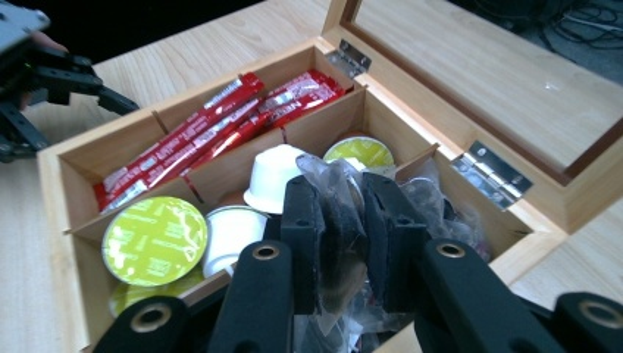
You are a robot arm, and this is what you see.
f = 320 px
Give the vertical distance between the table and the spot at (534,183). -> It's 8.2 cm up.
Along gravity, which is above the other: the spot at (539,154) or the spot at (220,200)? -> The spot at (539,154) is higher.
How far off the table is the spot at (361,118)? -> Its height is 5.2 cm.
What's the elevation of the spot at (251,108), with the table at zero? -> It's 7.0 cm up.
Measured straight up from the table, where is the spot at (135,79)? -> Its height is 0.0 cm.
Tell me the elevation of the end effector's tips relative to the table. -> The drop is 13.1 cm.
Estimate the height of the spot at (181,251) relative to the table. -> It's 6.6 cm up.
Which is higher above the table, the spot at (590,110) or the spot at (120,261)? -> It's the spot at (120,261).
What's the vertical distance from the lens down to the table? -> The camera is at 22.6 cm.
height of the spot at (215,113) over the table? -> Its height is 6.9 cm.
